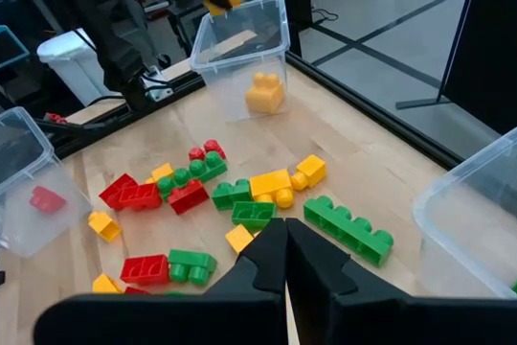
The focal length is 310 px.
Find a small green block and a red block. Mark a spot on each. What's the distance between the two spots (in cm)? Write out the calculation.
Small green block: at (229, 193), depth ≈ 49.5 cm
Red block: at (146, 268), depth ≈ 43.7 cm
Difference in the image plane ≈ 15.4 cm
Depth difference = 49.5 − 43.7 = 5.8 cm
Total distance = √(difference in the image plane² + depth difference²) = √(15.4² + 5.8²) = 16.5 cm
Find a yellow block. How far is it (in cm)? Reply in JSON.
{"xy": [239, 238], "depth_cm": 43.8}
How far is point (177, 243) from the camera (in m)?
0.49
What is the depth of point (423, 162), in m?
0.48
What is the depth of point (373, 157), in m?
0.52
